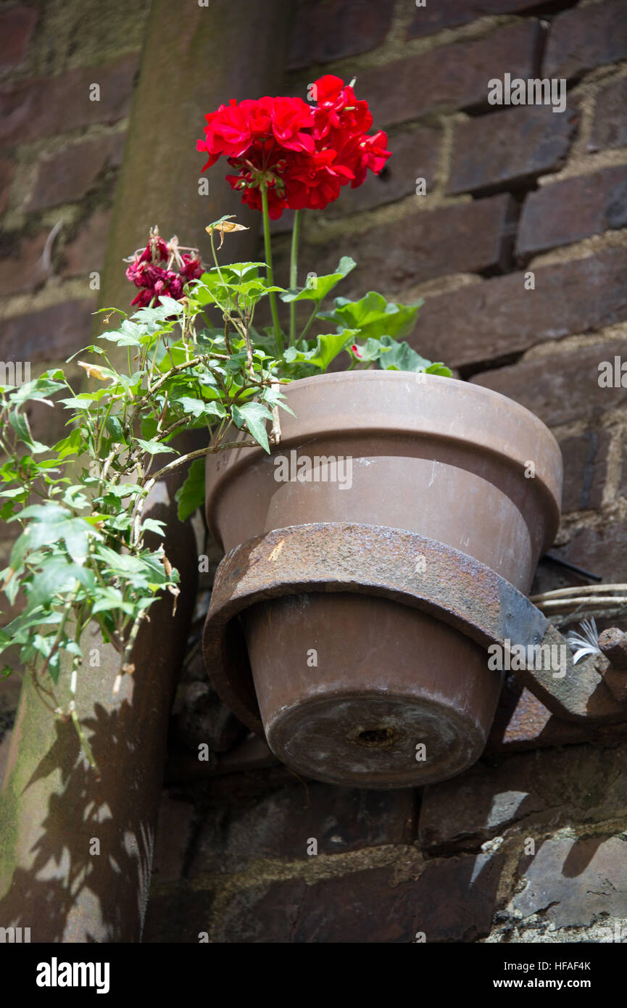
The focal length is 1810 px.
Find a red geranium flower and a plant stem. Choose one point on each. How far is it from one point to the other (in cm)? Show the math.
Red geranium flower: at (296, 146), depth ≈ 106.3 cm
Plant stem: at (270, 265), depth ≈ 109.5 cm
Gap across the image ≈ 6.8 cm
Depth gap = 109.5 - 106.3 = 3.2 cm
Total distance = √(gap across the image² + depth gap²) = √(6.8² + 3.2²) = 7.5 cm
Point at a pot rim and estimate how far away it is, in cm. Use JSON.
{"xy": [430, 424], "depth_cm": 101.5}
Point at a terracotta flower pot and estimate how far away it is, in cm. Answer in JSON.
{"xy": [376, 643], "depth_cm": 98.4}
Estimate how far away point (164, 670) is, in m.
1.14
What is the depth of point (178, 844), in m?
1.15
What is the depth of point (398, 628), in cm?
98.5
